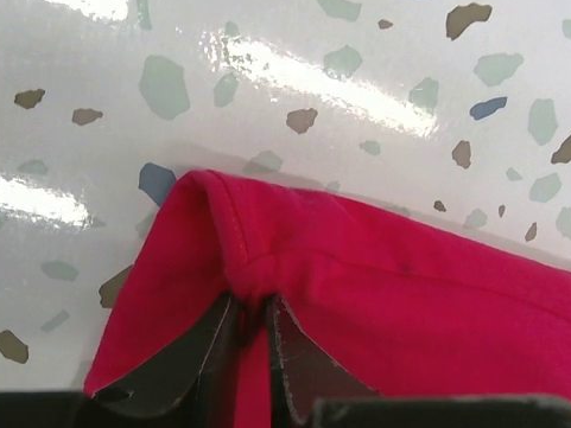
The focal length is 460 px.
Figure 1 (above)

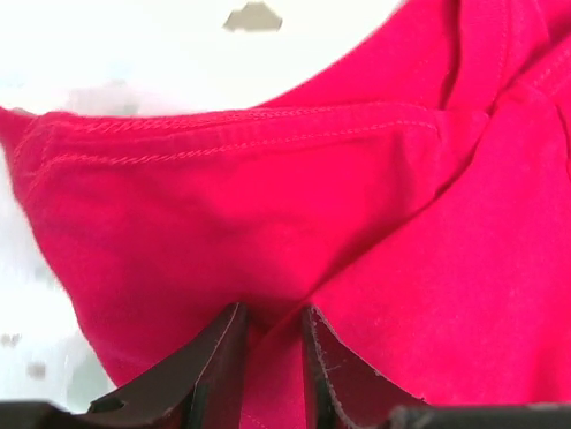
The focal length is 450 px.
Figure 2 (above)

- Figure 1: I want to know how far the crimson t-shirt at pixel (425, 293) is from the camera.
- 17.6 centimeters
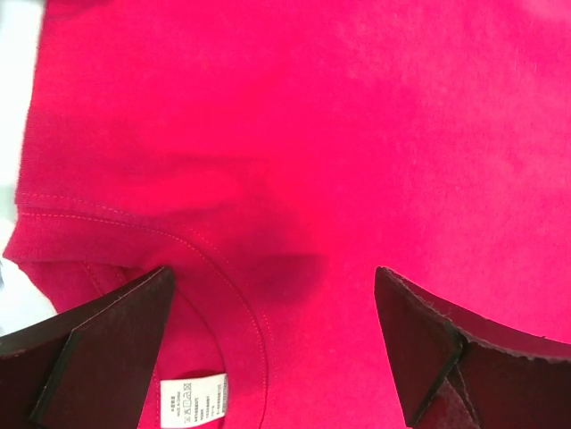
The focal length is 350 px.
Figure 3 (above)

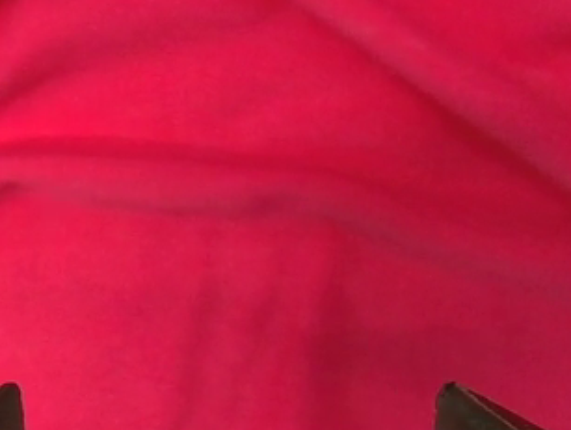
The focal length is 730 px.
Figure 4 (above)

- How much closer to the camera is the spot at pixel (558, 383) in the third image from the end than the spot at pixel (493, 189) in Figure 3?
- 3.4 centimeters
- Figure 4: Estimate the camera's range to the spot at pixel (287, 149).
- 20.7 centimeters
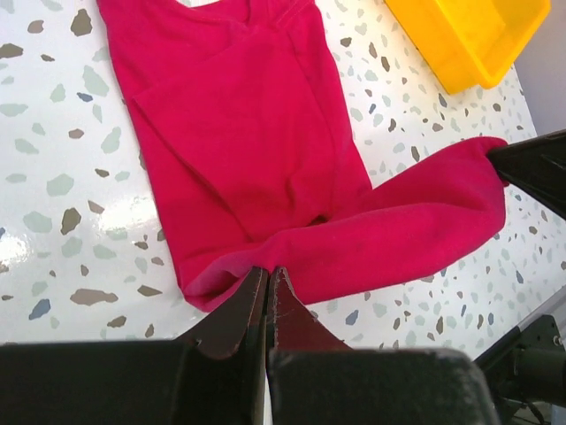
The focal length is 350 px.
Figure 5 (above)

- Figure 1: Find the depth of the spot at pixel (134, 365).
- 15.8 centimeters
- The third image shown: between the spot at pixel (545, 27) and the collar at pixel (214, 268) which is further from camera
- the spot at pixel (545, 27)
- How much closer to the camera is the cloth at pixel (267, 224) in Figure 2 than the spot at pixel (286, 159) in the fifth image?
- 18.4 centimeters
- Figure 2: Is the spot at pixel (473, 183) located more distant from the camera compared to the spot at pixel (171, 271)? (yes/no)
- yes
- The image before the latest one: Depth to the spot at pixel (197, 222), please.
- 21.6 centimeters
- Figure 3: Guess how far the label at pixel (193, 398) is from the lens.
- 16.2 centimeters
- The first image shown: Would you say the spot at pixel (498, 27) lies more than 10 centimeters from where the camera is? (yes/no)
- yes
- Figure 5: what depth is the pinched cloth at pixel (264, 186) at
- 31.2 centimeters
